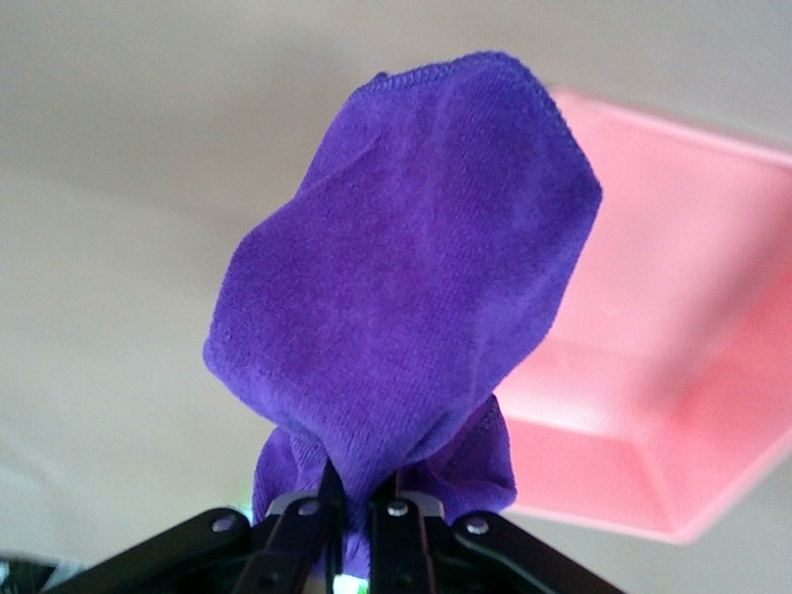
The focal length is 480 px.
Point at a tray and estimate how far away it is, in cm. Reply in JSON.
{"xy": [668, 373], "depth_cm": 43.8}
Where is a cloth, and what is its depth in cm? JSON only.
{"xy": [408, 311], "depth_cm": 12.9}
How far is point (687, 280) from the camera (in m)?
0.381
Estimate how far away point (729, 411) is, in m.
0.391
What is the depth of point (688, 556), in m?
0.610
